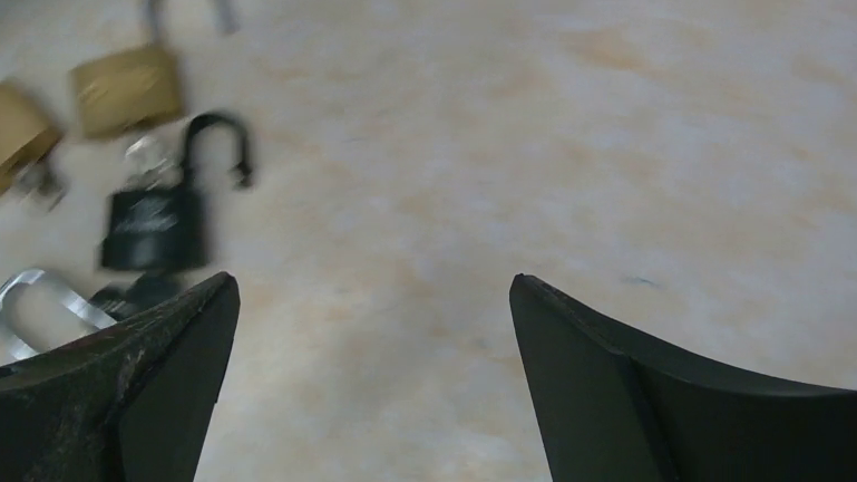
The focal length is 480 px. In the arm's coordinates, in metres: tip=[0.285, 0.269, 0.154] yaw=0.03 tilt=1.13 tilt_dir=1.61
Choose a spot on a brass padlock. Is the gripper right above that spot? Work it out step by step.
Brass padlock: at (127, 85)
Where the gripper would land: (384, 314)
Offset right in the picture ≈ -0.163 m
Offset up in the picture ≈ 0.139 m
Picture right, in the arm's axes = (cos(yaw), sin(yaw)) = (cos(0.03), sin(0.03)) = (1.000, 0.030)
Picture up, in the arm's axes = (-sin(yaw), cos(yaw)) = (-0.030, 1.000)
Move = offset right × picture right + offset up × picture up = -0.163 × (1.000, 0.030) + 0.139 × (-0.030, 1.000) = (-0.167, 0.134) m
New position = tip + move = (0.285, 0.269) + (-0.167, 0.134) = (0.118, 0.403) m
Length of the move = √((-0.167)² + 0.134²) = 0.214 m
Lined up (within 0.02 m)? 0.214 ≥ 0.02, so no
